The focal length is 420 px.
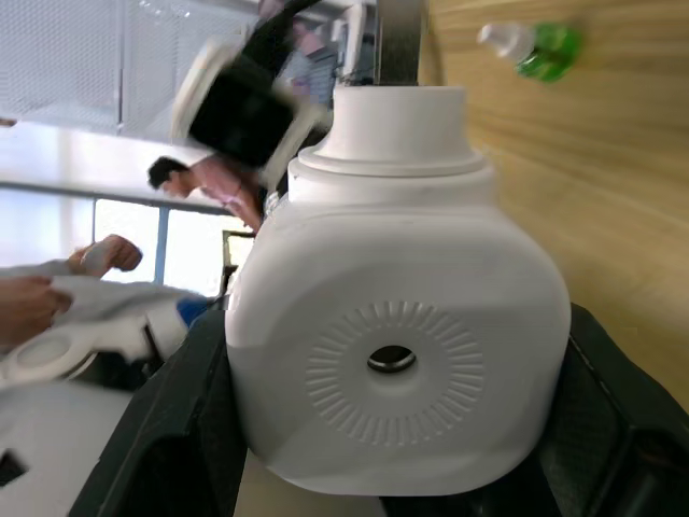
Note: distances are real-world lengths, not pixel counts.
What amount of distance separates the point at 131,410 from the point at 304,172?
0.150 feet

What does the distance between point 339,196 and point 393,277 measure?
0.052 ft

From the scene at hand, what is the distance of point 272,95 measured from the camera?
0.619 ft

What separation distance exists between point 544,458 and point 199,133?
17.5 cm

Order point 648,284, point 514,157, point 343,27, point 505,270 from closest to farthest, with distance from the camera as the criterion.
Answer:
point 505,270 < point 648,284 < point 514,157 < point 343,27

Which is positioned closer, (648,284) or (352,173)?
(352,173)

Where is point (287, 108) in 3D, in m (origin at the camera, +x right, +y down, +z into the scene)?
(-0.027, -0.072, 0.194)

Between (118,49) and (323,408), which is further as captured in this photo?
(118,49)

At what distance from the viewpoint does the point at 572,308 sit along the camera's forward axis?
0.08m

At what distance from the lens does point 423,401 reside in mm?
74

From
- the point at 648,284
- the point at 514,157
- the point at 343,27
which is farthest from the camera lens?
the point at 343,27

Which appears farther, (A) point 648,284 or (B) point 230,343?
(A) point 648,284

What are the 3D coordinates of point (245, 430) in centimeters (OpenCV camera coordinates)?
(-1.8, 3.1, 7.6)

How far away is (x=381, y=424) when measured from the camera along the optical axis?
7.5cm

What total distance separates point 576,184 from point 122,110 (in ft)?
4.83

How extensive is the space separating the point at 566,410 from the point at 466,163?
0.04m

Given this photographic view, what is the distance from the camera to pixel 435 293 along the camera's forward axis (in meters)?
0.07

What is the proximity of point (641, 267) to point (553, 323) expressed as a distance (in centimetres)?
25.6

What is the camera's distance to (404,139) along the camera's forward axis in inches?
2.57

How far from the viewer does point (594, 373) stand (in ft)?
0.21

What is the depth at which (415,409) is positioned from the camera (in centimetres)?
7.4

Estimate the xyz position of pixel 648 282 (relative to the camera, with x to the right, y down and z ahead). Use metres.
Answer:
(0.193, 0.013, 0.263)

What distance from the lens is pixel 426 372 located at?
71 mm
